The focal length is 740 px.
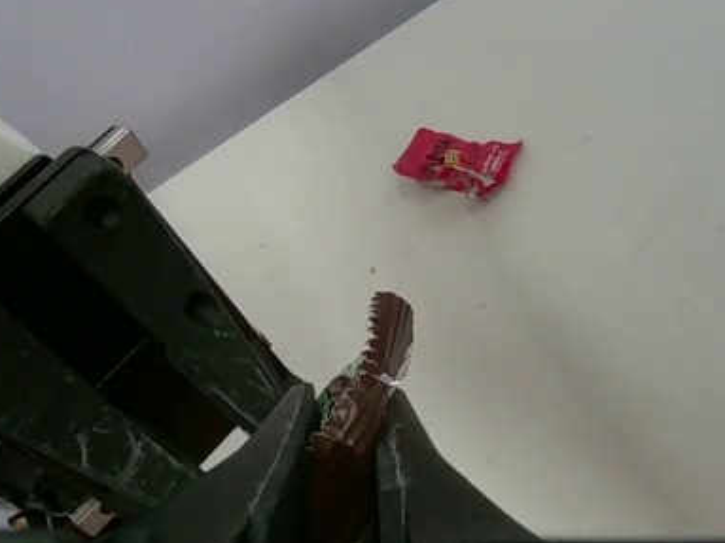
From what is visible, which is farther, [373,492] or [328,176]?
[328,176]

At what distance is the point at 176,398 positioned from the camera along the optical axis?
7.68 inches

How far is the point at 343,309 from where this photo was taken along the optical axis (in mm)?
627

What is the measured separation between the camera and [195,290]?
18.6cm

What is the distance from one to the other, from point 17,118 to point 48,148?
0.044 meters

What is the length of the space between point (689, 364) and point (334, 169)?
371mm

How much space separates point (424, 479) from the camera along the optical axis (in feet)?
0.308

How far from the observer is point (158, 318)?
18.1cm

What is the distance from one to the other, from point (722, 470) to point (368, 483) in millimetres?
415

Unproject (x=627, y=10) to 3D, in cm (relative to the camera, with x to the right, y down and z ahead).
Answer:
(24.3, -23.9, 68.8)

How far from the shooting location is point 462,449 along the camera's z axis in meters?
0.521

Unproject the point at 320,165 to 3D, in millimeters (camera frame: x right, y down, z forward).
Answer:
(-40, -101, 728)

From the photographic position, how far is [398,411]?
0.126 metres

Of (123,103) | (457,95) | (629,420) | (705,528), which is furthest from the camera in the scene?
(123,103)

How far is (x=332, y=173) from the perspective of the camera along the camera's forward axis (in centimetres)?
71.6

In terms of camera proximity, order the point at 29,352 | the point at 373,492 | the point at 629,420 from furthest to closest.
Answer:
the point at 629,420 > the point at 29,352 > the point at 373,492

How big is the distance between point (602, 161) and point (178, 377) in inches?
19.49

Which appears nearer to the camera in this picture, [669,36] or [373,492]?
[373,492]

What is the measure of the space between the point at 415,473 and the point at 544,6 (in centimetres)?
71.5

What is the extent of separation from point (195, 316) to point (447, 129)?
1.762ft

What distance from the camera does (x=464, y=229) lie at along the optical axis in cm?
62.3

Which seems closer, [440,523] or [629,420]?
[440,523]

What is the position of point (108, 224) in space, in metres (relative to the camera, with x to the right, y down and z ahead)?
(-0.060, -0.011, 0.177)
